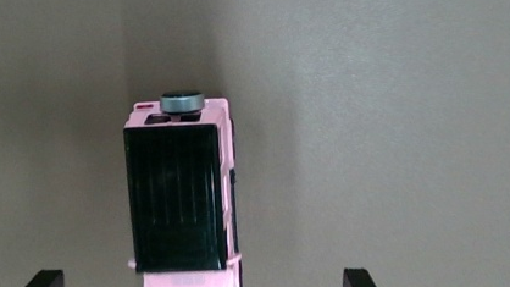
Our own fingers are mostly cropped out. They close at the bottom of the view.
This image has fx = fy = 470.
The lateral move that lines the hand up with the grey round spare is 15 millimeters to the left.
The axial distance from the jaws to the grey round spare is 62 millimeters.
